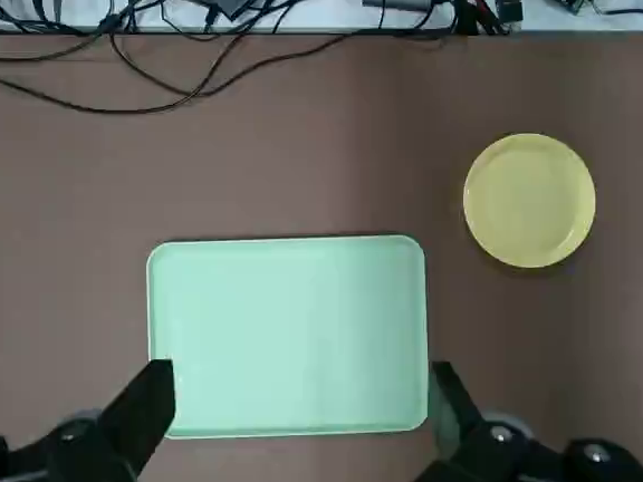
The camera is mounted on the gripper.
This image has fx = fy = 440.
Q: Which is physically smaller: the green tray at <291, 337>, or the yellow plate at <529, 190>?
A: yellow plate
Q: Pick the yellow plate at <529, 190> as your reference: is the green tray at <291, 337> to the left or to the right in the frame?
A: left
Q: If the yellow plate at <529, 190> is your reference, is the green tray at <291, 337> up or down in this image?
A: down
